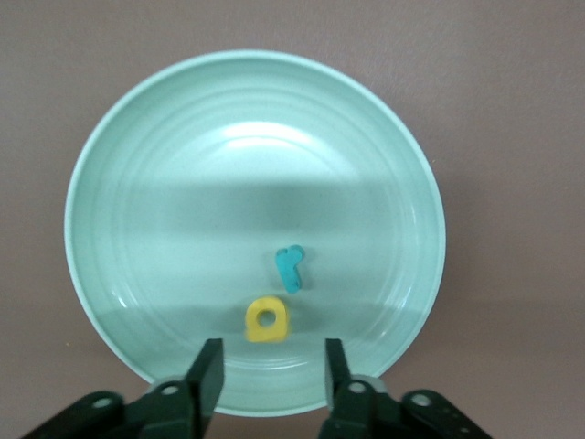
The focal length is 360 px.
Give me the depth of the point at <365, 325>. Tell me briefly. 20.7 cm, roughly.
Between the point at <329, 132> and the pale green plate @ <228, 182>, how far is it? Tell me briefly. It's about 6.1 cm.
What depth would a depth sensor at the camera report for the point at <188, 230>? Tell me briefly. Roughly 20.1 cm.
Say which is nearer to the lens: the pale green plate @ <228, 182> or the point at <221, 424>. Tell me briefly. The pale green plate @ <228, 182> is in front.
